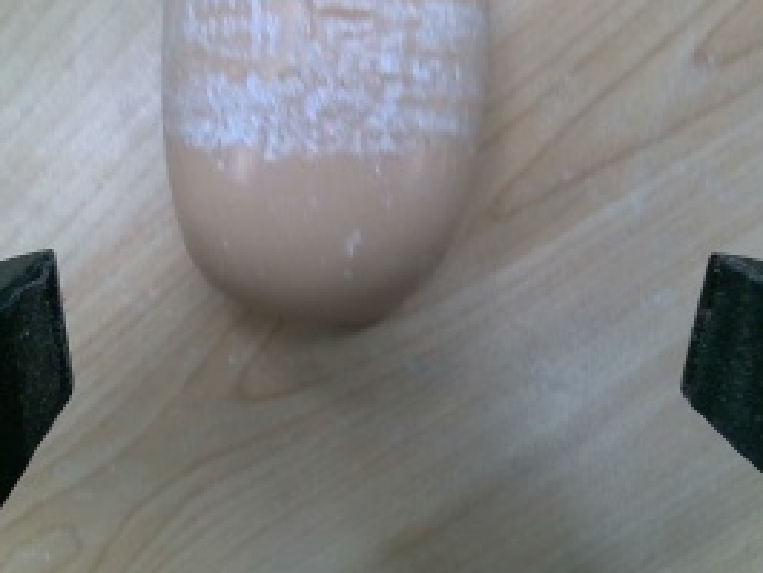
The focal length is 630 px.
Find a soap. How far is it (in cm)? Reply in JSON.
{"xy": [328, 121], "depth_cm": 10.2}
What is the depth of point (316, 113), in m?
0.10
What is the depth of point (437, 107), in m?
0.10
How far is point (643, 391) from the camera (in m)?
0.13
